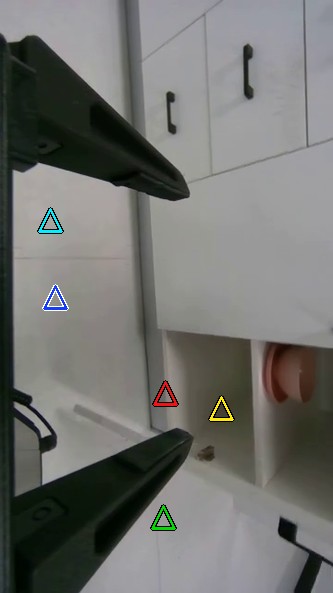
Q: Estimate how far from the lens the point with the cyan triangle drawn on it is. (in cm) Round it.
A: 73
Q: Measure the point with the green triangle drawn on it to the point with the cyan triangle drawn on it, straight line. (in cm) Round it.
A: 106
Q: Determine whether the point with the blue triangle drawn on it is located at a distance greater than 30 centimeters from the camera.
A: Yes.
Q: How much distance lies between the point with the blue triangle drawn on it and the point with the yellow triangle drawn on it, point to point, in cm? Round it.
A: 62
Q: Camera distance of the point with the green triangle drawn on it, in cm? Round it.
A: 106
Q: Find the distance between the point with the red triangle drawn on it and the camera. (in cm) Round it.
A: 86
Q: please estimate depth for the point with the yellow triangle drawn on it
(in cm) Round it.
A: 98
